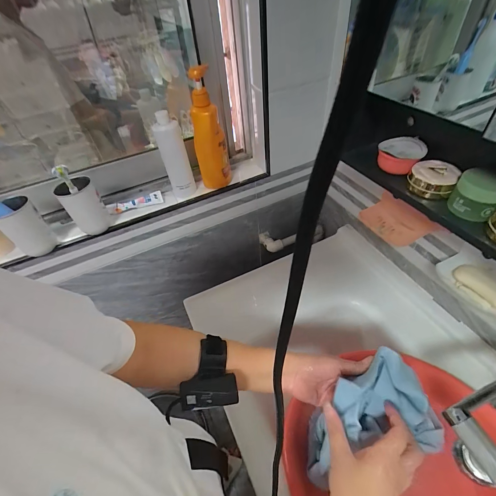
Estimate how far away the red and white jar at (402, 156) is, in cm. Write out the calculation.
Edges: (377, 153), (427, 153)
Actual size ≈ 9.0 cm
Size in pixels = 427 − 377 = 50 px
Focal length ≈ 280 px
Depth = focal length × actual size / size in pixels = 280 × 9.0 / 50 = 50.4 cm
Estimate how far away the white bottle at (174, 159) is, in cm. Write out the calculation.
Edges: (160, 110), (189, 197)
Actual size ≈ 22.5 cm
Size in pixels = √((189 − 160)² + (197 − 110)²) = 92 px
Depth = focal length × actual size / size in pixels = 280 × 22.5 / 92 = 68.5 cm
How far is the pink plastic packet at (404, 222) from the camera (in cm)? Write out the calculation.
Edges: (383, 192), (437, 230)
Actual size ≈ 14.5 cm
Size in pixels = √((437 − 383)² + (230 − 192)²) = 66 px
Depth = focal length × actual size / size in pixels = 280 × 14.5 / 66 = 61.5 cm
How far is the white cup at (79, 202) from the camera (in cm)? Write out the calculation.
Edges: (71, 179), (101, 233)
Actual size ≈ 13.7 cm
Size in pixels = √((101 − 71)² + (233 − 179)²) = 62 px
Depth = focal length × actual size / size in pixels = 280 × 13.7 / 62 = 61.9 cm
